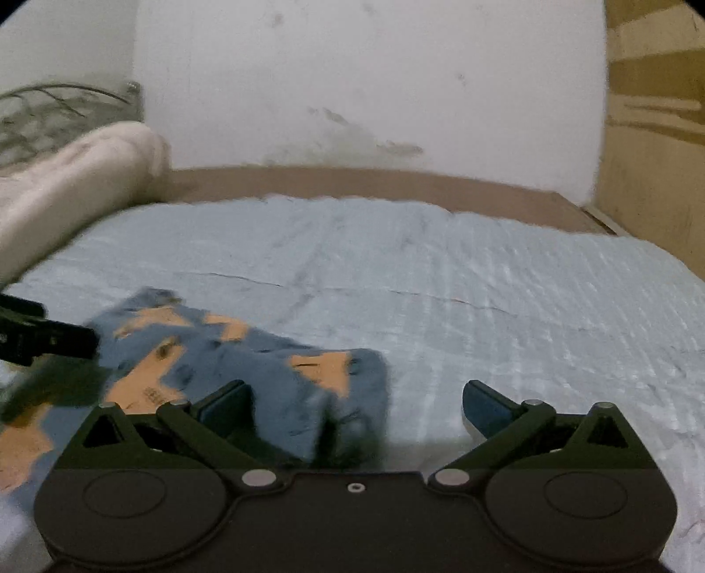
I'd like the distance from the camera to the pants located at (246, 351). 160 mm
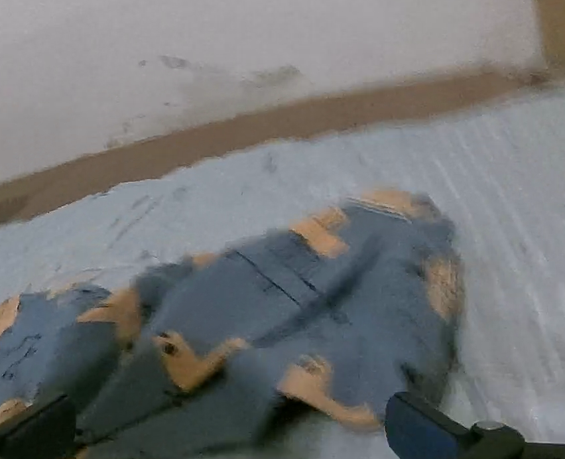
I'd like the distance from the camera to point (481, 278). 261 mm
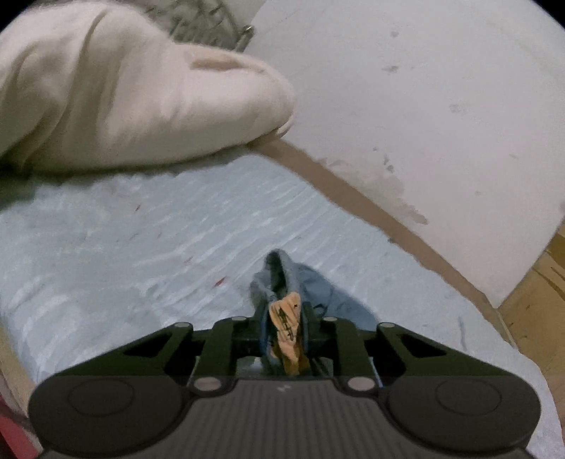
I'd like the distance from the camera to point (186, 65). 279 mm
